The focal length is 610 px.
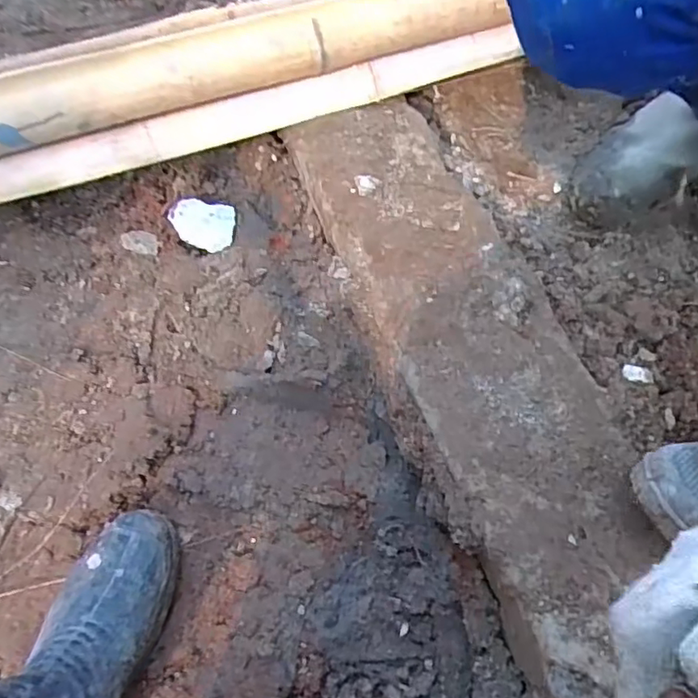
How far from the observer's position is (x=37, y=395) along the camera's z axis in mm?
650

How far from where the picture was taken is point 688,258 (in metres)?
0.614

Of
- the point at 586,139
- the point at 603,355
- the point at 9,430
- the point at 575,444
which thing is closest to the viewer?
the point at 575,444

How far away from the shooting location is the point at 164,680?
1.727ft

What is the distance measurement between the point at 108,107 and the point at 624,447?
58.2cm

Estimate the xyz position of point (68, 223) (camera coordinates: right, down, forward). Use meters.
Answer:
(-0.356, -0.159, 0.774)

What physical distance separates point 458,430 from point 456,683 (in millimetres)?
232

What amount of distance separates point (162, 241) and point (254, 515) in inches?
13.76

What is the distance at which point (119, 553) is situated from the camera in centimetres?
52.7

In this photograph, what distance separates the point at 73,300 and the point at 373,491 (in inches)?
16.78

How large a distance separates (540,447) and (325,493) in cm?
21.0

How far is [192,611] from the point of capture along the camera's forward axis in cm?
55.3

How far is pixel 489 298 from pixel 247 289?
288mm

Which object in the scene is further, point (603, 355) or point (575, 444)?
point (603, 355)

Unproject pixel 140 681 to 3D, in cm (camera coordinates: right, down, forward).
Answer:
(-17.9, 28.6, 52.4)

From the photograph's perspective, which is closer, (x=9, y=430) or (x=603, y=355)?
(x=603, y=355)

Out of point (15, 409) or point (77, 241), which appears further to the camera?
point (77, 241)

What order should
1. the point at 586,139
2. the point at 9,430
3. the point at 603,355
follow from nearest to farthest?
1. the point at 603,355
2. the point at 9,430
3. the point at 586,139

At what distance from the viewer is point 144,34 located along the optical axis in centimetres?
70.6

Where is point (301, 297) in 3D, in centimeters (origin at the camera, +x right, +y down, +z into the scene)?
(-5.2, -5.7, 67.4)

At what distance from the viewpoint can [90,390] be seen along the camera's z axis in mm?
650

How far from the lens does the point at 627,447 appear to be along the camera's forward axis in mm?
486

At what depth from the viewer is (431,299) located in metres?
0.550
